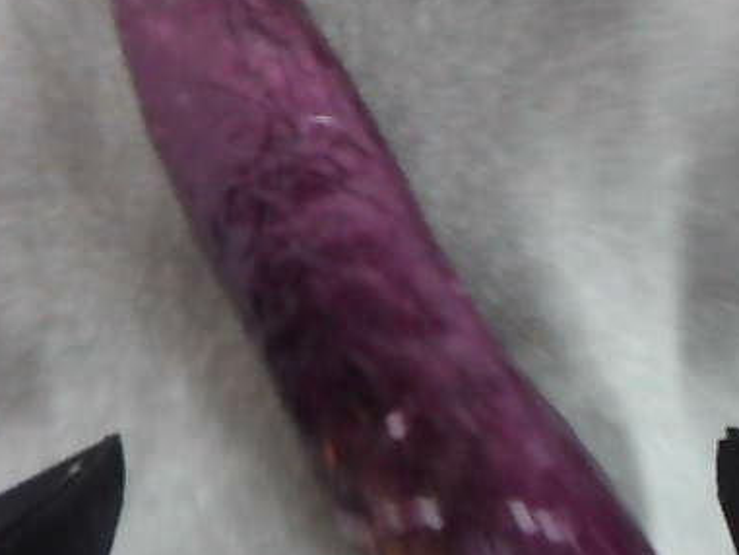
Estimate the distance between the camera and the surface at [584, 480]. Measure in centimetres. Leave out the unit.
12.6
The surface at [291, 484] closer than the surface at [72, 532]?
no
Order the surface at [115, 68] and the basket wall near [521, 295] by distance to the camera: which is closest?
no basket wall visible
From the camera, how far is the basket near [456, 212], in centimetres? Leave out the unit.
not visible
